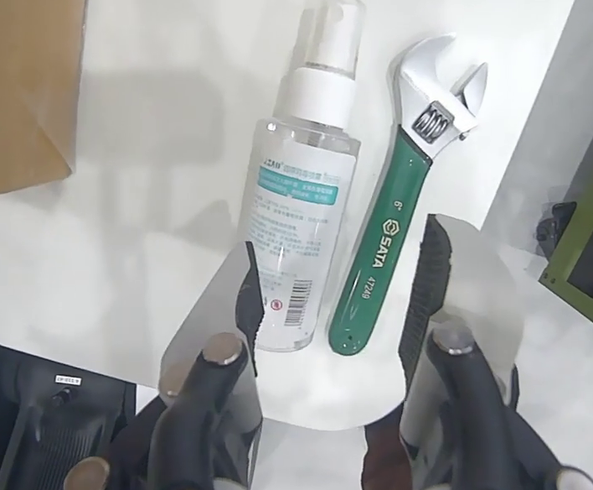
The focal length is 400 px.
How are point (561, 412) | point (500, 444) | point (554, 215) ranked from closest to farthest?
point (500, 444), point (554, 215), point (561, 412)

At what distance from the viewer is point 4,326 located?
227 mm

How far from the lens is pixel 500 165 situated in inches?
6.89

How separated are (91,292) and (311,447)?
885 millimetres

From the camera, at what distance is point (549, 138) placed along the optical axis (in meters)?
0.72

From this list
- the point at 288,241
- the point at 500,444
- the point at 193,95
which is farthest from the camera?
the point at 193,95

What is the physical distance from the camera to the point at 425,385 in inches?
3.11

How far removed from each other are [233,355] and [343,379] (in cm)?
14.2

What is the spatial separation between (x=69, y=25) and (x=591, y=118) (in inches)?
33.69

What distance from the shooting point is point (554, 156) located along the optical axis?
730 millimetres

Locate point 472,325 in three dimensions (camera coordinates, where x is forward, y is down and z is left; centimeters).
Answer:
(8.7, 1.9, -3.9)

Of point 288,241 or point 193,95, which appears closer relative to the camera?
point 288,241

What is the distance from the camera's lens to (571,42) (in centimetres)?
67.3

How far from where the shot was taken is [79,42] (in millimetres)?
180

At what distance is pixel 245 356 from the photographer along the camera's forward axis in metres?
0.09

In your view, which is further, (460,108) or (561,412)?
(561,412)

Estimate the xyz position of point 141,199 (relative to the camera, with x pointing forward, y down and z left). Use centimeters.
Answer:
(20.0, -2.1, 7.5)

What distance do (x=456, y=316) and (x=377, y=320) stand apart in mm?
110

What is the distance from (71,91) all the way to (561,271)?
74.7 cm

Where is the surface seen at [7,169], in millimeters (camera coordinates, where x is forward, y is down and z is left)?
(154, -27, 105)

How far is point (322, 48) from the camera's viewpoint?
0.15 m

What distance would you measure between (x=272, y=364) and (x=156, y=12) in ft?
0.57
